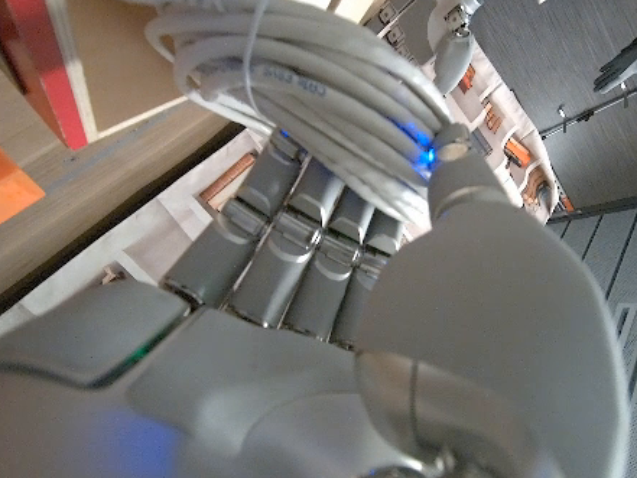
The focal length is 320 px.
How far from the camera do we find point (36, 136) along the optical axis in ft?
1.032

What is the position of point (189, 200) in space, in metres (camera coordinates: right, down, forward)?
(-0.238, -0.067, 0.644)

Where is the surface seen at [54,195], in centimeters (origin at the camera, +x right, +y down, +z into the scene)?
(-30.6, -4.6, 42.0)

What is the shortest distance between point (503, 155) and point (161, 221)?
38.35 inches

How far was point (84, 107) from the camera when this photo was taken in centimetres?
16.0

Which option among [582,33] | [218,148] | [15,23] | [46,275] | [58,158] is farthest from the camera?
[582,33]

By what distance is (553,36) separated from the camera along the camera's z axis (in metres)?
1.494

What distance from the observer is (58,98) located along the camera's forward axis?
0.146 meters

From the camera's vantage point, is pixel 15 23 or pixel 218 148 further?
pixel 218 148

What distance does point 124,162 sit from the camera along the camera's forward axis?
1.604ft

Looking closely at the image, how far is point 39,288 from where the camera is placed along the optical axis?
558mm

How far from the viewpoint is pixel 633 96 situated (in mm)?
1367

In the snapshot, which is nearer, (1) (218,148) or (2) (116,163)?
(2) (116,163)

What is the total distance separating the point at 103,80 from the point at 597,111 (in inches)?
83.18

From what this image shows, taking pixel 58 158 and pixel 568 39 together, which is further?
pixel 568 39

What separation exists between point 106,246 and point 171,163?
170 millimetres

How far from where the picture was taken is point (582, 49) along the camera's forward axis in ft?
4.704

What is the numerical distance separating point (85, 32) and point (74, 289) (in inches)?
22.26

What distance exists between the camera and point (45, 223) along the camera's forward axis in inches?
18.18

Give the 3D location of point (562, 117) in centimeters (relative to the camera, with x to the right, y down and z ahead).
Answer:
(136.7, -62.7, 166.1)

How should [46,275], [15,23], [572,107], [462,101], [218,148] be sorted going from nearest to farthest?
[15,23], [46,275], [218,148], [462,101], [572,107]

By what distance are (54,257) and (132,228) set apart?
116mm

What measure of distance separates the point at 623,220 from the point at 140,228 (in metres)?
2.285
